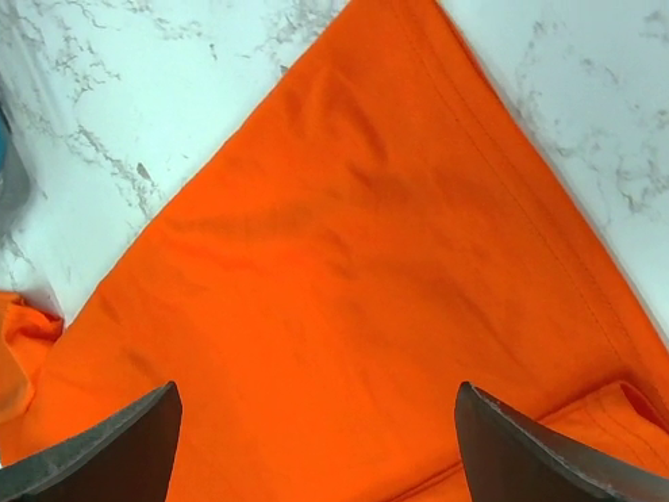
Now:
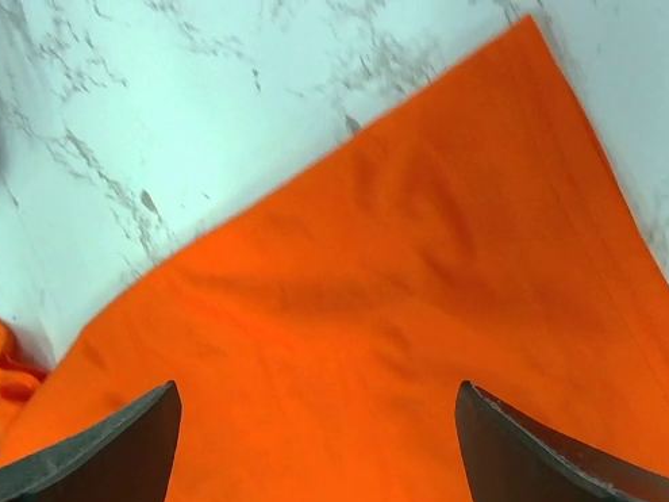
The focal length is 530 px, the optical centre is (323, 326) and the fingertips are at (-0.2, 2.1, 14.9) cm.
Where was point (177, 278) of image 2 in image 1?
[166, 229]
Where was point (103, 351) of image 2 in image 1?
[115, 304]
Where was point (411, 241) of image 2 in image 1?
[336, 156]
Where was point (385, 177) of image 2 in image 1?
[310, 107]
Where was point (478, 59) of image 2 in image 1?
out of view
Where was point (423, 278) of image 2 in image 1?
[349, 185]
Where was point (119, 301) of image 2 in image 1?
[123, 259]
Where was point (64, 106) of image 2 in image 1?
[76, 106]
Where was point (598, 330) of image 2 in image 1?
[488, 201]
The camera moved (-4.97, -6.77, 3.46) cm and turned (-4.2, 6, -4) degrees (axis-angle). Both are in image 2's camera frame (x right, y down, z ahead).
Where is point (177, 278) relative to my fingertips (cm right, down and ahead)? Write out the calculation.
Match in image 1: (166, 229)
Lens distortion: small
Without the rotation = (166, 229) rotated by (4.2, -6, 4) degrees = (109, 170)
Shift in y = 170 - 278 = -108 px
Pixels from centre = 170 - 326 = -156 px
Depth = (focal length * move down - pixels from centre * move ahead) / shift = (530 * (-6.77) - (-156) * 3.46) / (-108) = (-3588.1 - (-539.76)) / (-108) = -3048.34 / (-108) = 28.2 cm
Right of the camera = (x - centre x) * depth / focal length = (177 - 323) * 28.2 / 530 = -7.8 cm
Down from the camera = (y - centre y) * depth / focal length = (278 - 326) * 28.2 / 530 = -2.6 cm
From the fingertips = (right, down, depth) - fingertips = (-7.8, -2.6, 28.2) - (-0.2, 2.1, 14.9) = (-7.6, -4.7, 13.3) cm
Between the fingers? no
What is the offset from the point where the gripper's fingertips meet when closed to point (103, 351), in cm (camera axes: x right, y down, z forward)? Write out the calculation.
Match in image 1: (115, 304)
Lens distortion: small
Without the rotation = (115, 304) rotated by (4.2, -6, 4) degrees = (50, 246)
Shift in y = 246 - 351 = -105 px
Pixels from centre = 246 - 326 = -80 px
Depth = (focal length * move down - pixels from centre * move ahead) / shift = (530 * (-6.77) - (-80) * 3.46) / (-105) = (-3588.1 - (-276.8)) / (-105) = -3311.3 / (-105) = 31.5 cm
Right of the camera = (x - centre x) * depth / focal length = (103 - 323) * 31.5 / 530 = -13.1 cm
Down from the camera = (y - centre y) * depth / focal length = (351 - 326) * 31.5 / 530 = 1.5 cm
From the fingertips = (right, down, depth) - fingertips = (-13.1, 1.5, 31.5) - (-0.2, 2.1, 14.9) = (-12.9, -0.6, 16.6) cm
Between the fingers? no
